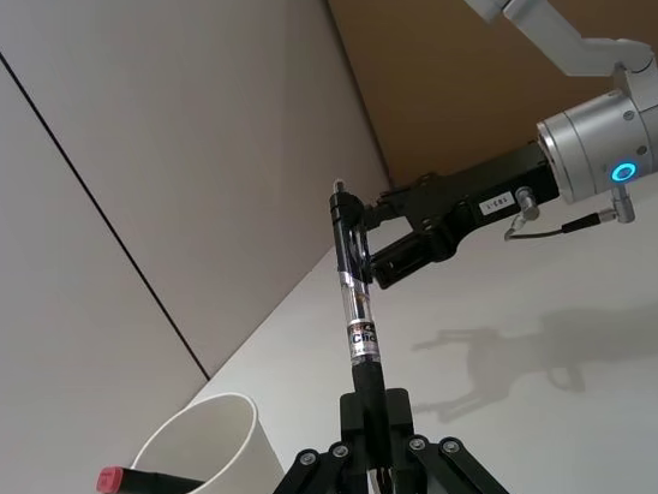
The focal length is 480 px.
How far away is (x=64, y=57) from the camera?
0.490 meters

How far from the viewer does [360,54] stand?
0.853 meters

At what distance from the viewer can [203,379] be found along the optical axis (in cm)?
59.6

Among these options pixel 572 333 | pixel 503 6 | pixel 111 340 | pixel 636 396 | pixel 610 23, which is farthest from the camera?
pixel 610 23

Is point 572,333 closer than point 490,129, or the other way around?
point 572,333

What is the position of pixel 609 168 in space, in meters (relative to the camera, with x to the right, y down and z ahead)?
(0.167, -0.047, 0.272)

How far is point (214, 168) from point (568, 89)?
54.7 cm

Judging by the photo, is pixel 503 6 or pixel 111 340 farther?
pixel 111 340

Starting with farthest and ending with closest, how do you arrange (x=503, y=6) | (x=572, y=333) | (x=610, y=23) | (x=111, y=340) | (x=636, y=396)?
(x=610, y=23), (x=111, y=340), (x=572, y=333), (x=636, y=396), (x=503, y=6)

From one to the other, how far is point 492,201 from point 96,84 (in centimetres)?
44.0

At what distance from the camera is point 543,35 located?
25.1 cm

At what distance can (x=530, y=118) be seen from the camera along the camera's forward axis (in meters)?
0.763

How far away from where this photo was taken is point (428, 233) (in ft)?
0.986

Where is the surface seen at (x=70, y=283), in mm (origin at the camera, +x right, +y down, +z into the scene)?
(-257, 36, 481)

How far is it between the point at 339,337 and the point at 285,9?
545 millimetres

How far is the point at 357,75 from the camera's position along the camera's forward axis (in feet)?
2.886

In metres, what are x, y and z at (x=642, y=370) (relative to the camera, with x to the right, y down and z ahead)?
(0.262, 0.103, 0.379)

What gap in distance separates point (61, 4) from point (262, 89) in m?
0.289

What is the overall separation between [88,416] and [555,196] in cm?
47.5

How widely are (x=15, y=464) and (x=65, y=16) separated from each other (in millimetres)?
433

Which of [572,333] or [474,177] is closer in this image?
[474,177]

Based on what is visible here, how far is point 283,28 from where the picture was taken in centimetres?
77.0

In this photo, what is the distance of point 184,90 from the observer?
0.607 meters
